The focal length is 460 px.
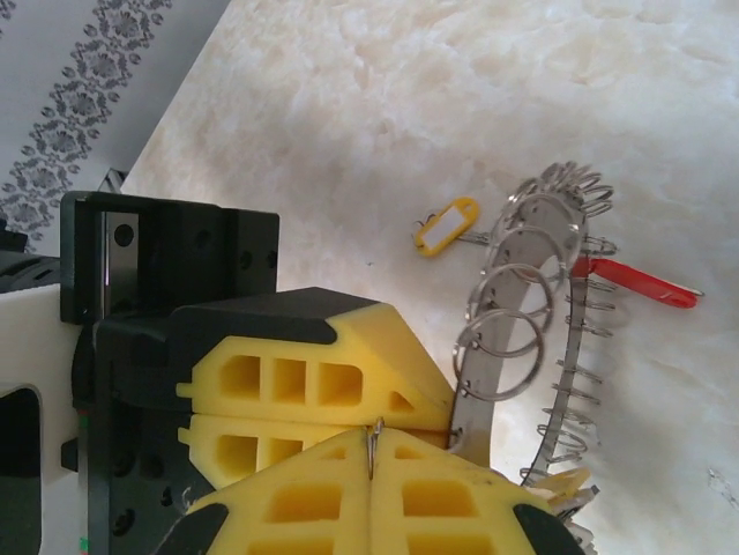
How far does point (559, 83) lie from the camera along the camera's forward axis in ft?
0.913

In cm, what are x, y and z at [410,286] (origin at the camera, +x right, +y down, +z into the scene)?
(2.7, 0.3, 30.8)

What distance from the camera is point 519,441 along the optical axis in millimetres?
243

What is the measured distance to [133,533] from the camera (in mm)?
118

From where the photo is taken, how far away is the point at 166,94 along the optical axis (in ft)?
2.130

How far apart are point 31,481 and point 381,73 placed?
35.5 cm

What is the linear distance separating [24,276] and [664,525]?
10.84 inches

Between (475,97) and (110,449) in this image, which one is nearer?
(110,449)

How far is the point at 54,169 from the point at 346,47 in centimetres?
47.2

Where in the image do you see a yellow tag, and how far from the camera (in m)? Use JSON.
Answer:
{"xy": [448, 226], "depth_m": 0.296}

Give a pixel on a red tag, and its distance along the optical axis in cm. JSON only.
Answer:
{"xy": [635, 281], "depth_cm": 22.8}

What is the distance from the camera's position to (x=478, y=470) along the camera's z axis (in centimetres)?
7.3

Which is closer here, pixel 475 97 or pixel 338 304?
pixel 338 304

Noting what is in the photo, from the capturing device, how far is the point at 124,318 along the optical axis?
0.114 metres

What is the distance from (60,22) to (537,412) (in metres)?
0.667

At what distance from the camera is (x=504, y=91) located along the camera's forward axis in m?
0.300

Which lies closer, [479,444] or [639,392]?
[479,444]

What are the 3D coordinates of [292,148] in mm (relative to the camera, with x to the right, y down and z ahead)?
(-71, -124, 419)

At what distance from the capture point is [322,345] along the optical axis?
100 millimetres
